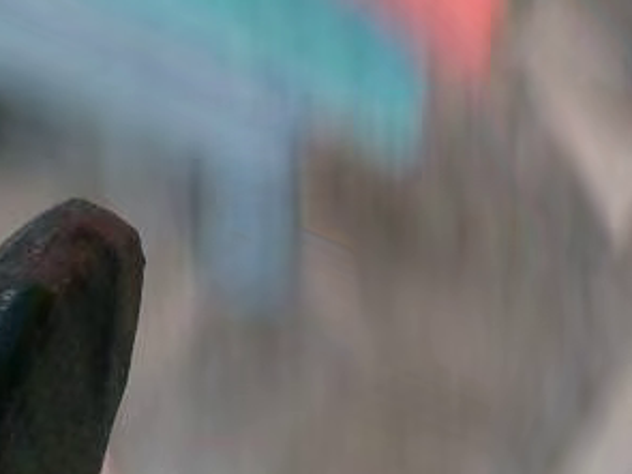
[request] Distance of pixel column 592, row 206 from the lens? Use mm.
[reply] 790 millimetres
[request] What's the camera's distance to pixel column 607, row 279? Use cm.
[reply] 77.7 centimetres
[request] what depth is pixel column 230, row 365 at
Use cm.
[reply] 71.0 centimetres
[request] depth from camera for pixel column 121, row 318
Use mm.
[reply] 98 millimetres
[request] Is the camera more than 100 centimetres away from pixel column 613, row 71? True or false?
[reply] false
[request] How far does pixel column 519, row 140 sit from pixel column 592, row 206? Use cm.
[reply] 9.0 centimetres
